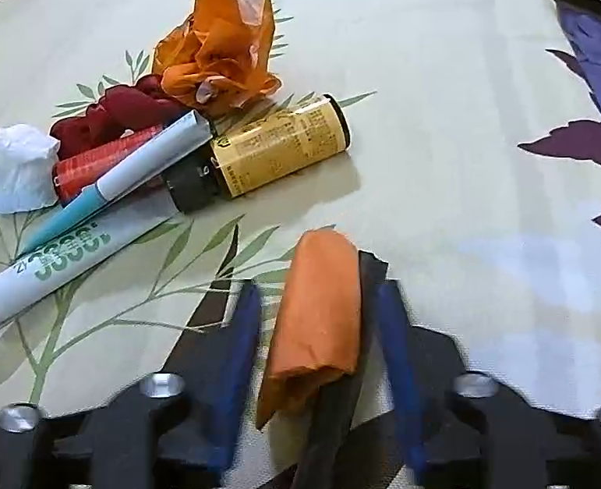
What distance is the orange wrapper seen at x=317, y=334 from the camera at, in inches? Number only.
4.4
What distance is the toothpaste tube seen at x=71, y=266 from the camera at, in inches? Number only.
6.5
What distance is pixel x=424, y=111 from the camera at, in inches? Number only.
7.8
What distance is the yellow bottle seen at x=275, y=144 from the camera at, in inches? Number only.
6.8
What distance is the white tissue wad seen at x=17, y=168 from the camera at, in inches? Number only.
7.0
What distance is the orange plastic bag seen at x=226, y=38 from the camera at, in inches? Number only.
6.8
